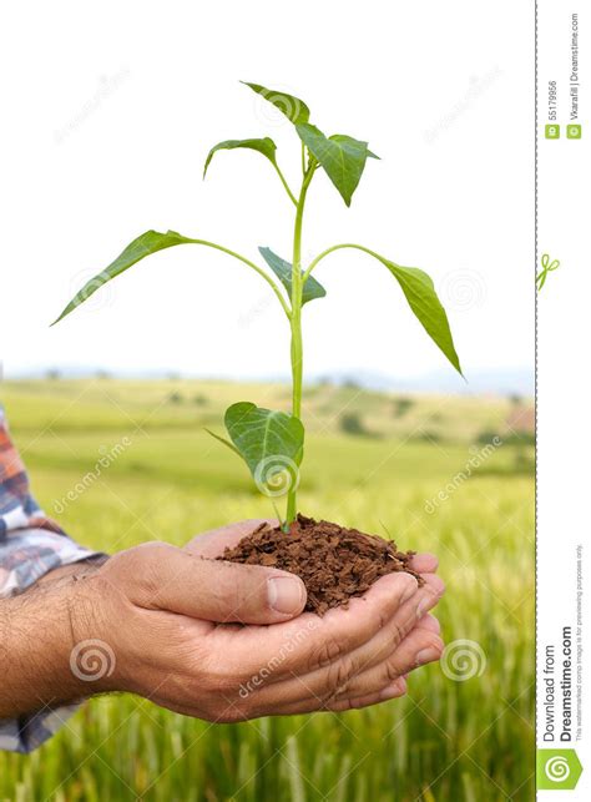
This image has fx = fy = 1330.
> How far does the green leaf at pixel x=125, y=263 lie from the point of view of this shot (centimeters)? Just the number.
62.1
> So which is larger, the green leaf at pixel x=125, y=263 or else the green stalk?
green stalk
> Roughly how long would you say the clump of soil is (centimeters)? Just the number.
9.6
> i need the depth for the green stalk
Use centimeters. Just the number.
64.0
